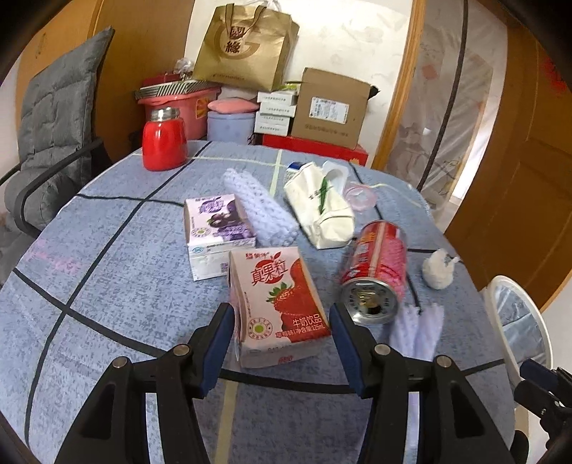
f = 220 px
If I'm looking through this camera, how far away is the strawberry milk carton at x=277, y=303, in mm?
124 millimetres
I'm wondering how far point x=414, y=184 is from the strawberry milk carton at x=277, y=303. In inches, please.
56.1 inches
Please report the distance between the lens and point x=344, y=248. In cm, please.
22.4 centimetres
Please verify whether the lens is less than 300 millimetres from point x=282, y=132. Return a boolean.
false
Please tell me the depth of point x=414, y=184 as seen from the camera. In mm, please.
1182 millimetres
